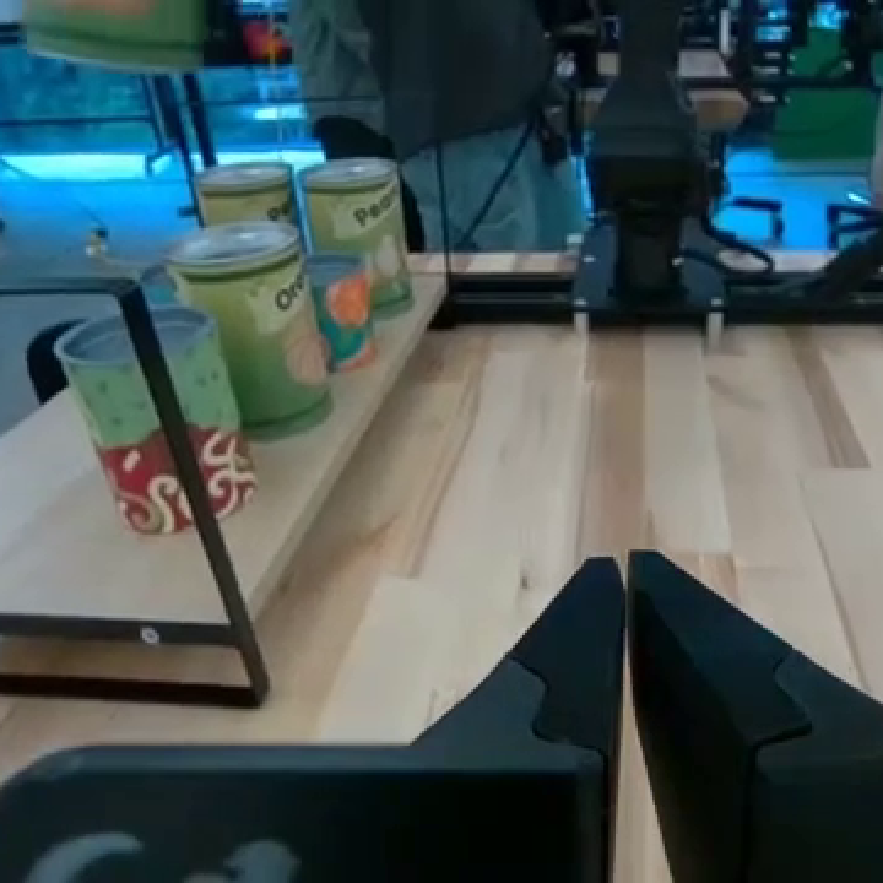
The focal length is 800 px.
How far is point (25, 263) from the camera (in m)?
3.16
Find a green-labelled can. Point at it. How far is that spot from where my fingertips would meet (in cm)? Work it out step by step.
Where the fingertips would meet: at (618, 588), depth: about 11.0 cm
Green-labelled can: at (234, 266), depth: about 37.6 cm
Ahead = object depth - fingertip depth = 37.6 - 11.0 = 26.6 cm
Right of the fingertips: about -15.7 cm
Down from the fingertips: about -10.6 cm
Total distance = sqrt(ahead^2 + right^2 + down^2) = sqrt(26.6^2 + (-15.7)^2 + (-10.6)^2) = 32.7 cm
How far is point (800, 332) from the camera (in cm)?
63.2
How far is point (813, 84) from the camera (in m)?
1.90
